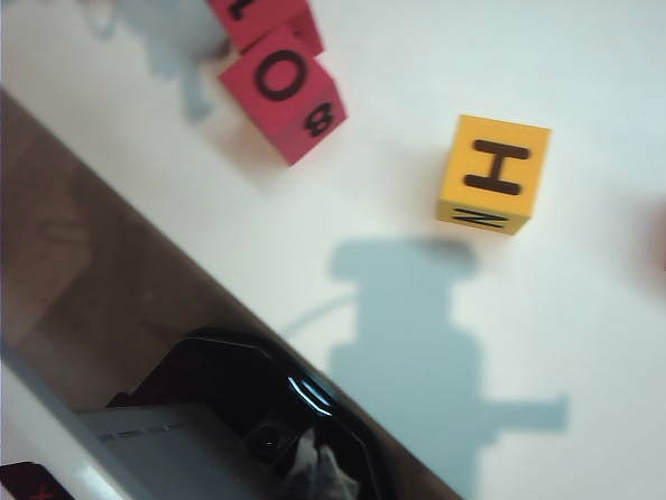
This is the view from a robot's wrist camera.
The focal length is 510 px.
Should you shift left or right to be lined up with the yellow block @ (x=493, y=173)? Tell me briefly.
To line up with the yellow block @ (x=493, y=173), the gripper must shift right.

In gripper-forward terms, how far away is the yellow block @ (x=493, y=173) from the tips? Tell me briefly.
To be level with the yellow block @ (x=493, y=173), the gripper must still advance 197 millimetres.

